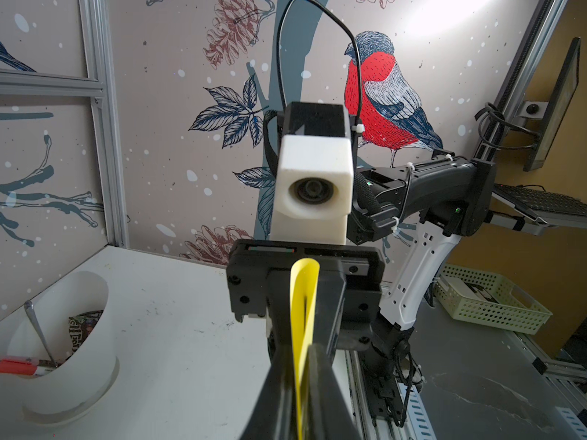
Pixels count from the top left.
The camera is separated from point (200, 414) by 43.1 cm.
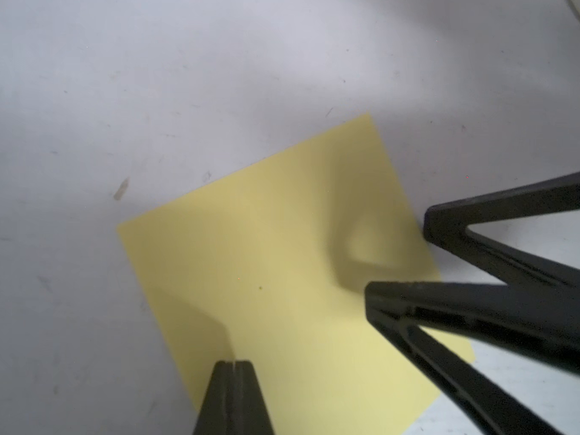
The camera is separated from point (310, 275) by 11.7 cm.
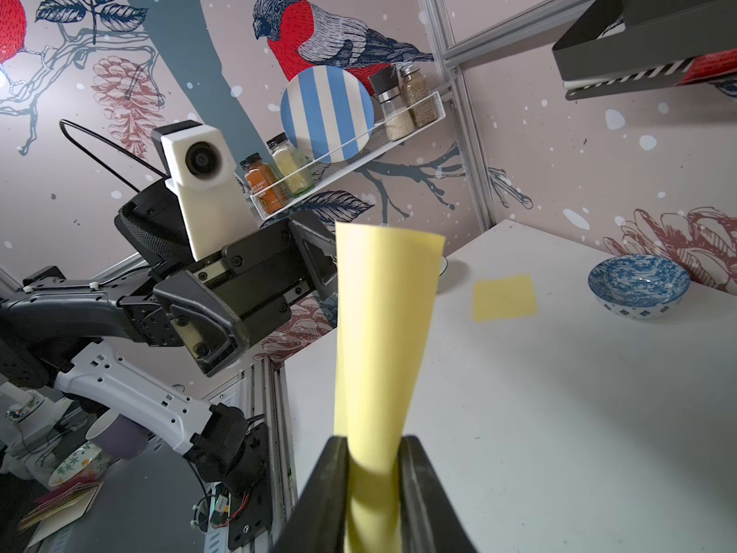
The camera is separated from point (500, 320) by 59.8 cm.
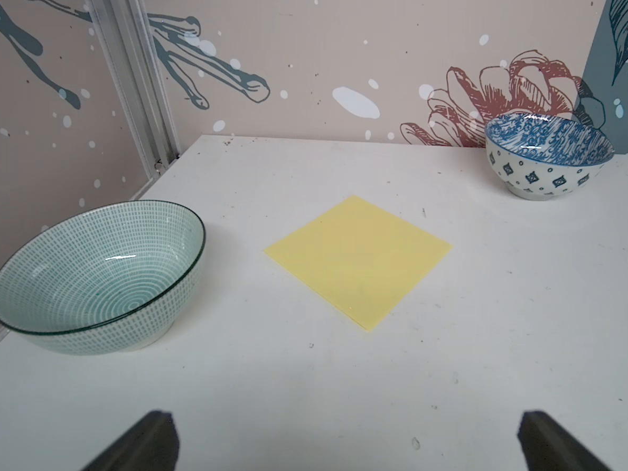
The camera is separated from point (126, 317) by 19.3 cm.
